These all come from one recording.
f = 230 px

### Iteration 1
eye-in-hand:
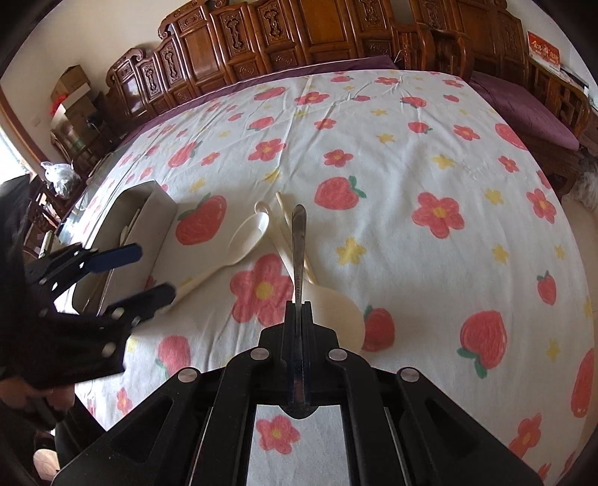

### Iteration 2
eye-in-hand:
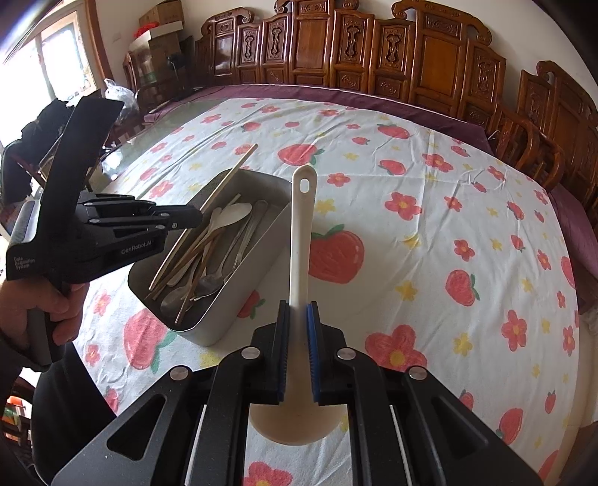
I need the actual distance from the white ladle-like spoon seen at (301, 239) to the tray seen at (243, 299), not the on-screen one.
0.13 meters
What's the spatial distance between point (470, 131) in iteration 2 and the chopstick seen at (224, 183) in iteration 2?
1.05 meters
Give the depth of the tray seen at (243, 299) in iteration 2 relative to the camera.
0.23 meters
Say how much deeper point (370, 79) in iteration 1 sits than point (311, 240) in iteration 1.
0.17 meters
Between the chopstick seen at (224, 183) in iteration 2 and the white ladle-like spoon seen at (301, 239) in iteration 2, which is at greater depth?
the chopstick
